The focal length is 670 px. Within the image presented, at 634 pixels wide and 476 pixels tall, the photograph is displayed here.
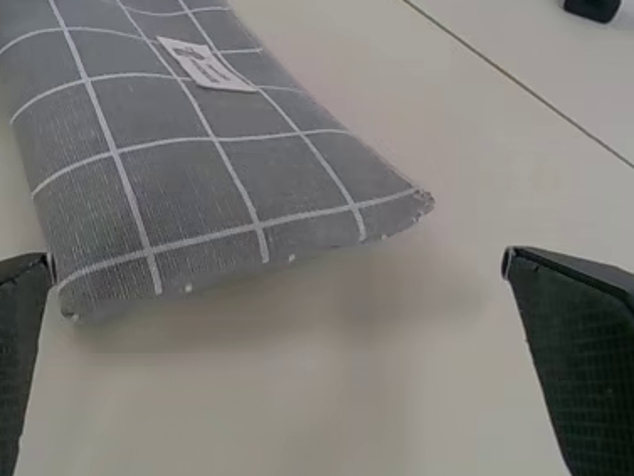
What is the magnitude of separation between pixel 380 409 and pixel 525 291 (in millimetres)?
104

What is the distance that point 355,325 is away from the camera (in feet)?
0.725

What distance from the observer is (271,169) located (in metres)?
0.214

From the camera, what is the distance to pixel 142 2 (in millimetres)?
303

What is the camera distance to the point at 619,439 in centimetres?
7.7

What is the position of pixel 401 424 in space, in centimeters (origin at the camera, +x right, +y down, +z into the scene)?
(2.4, 5.4, 19.5)

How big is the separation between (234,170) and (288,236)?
0.029 meters

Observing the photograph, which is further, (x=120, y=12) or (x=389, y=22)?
(x=389, y=22)

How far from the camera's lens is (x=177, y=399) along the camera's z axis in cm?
18.4

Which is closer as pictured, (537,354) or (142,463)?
(537,354)

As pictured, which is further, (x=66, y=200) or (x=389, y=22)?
(x=389, y=22)

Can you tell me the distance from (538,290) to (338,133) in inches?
6.26

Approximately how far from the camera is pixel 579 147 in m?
0.351

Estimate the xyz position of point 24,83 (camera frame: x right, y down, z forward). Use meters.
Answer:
(-0.101, -0.053, 0.218)

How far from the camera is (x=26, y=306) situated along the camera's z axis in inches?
3.53

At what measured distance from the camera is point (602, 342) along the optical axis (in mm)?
81

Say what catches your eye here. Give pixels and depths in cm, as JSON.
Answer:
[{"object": "pouch", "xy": [169, 125], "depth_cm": 21.3}]

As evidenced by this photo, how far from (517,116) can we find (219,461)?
258 millimetres
